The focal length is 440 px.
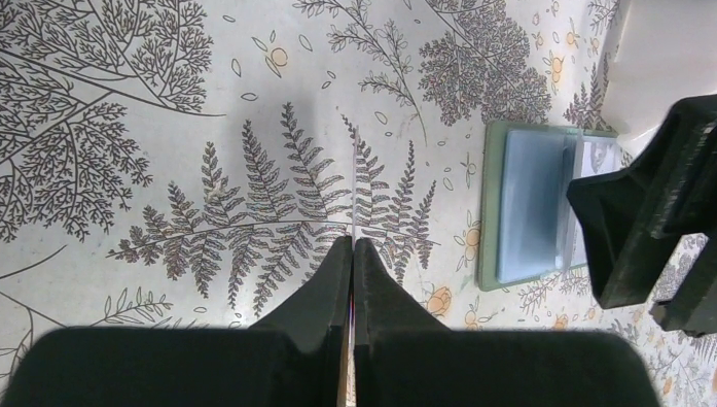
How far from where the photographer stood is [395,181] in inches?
8.90

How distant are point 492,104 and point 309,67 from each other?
123 millimetres

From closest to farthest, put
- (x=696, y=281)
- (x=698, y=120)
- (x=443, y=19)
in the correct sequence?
(x=698, y=120), (x=696, y=281), (x=443, y=19)

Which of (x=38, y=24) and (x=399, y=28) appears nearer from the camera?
(x=38, y=24)

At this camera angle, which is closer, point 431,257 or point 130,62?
point 130,62

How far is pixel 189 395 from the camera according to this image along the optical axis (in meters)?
0.03

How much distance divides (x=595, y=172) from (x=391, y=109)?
19.7 cm

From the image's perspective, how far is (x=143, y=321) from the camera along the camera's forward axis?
166mm

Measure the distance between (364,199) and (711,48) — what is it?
0.807 feet

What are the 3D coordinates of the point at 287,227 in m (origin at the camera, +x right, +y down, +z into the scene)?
(-0.031, 0.010, 0.195)

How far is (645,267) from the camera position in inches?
7.02

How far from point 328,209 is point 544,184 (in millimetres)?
164

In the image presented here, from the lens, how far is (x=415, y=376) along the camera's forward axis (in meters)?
0.03

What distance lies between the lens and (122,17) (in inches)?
5.83

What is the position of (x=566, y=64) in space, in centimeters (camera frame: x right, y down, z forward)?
(14.3, -9.5, 29.8)

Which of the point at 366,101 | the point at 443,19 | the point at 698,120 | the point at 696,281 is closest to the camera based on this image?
the point at 698,120

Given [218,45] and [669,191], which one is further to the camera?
[218,45]

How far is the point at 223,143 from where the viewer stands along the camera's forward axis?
17.4 cm

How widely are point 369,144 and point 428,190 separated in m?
0.05

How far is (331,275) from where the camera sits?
0.352 feet

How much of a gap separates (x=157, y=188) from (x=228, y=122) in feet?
0.12

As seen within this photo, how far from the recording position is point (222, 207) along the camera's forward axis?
177mm

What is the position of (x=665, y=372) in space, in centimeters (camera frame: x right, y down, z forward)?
(33.3, 18.3, 47.8)
